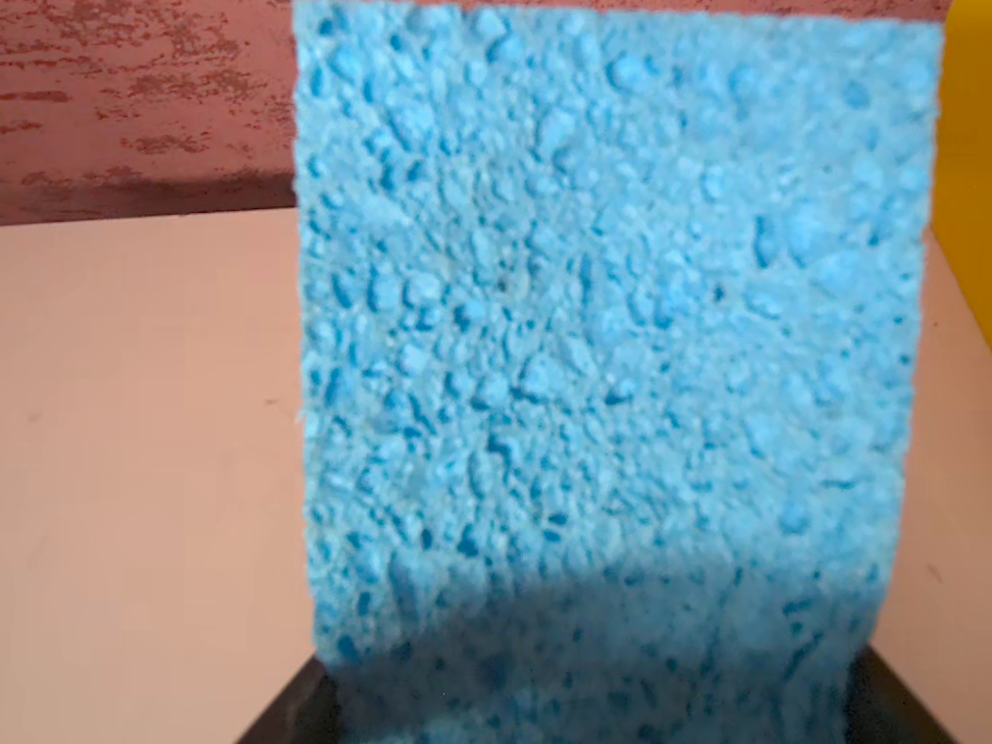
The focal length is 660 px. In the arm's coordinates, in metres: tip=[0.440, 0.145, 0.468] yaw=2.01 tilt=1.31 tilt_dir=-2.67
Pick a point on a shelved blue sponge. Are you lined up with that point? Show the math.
Shelved blue sponge: at (615, 207)
Going straight down, the gripper lands at: (584, 673)
Offset right in the picture ~ 0.010 m
Offset up in the picture ~ 0.022 m
Picture right, in the arm's axes = (cos(yaw), sin(yaw)) = (cos(2.01), sin(2.01)) = (-0.425, 0.905)
Picture up, in the arm's axes = (-sin(yaw), cos(yaw)) = (-0.905, -0.425)
Move = offset right * picture right + offset up * picture up = 0.010 * (-0.425, 0.905) + 0.022 * (-0.905, -0.425) = (-0.024, 0.000) m
Target = tip + move = (0.440, 0.145) + (-0.024, 0.000) = (0.416, 0.145) m
Distance to move = sqrt((-0.024)**2 + 0.000**2) = 0.024 m
Lined up (within 0.02 m)? 0.024 >= 0.02, so no
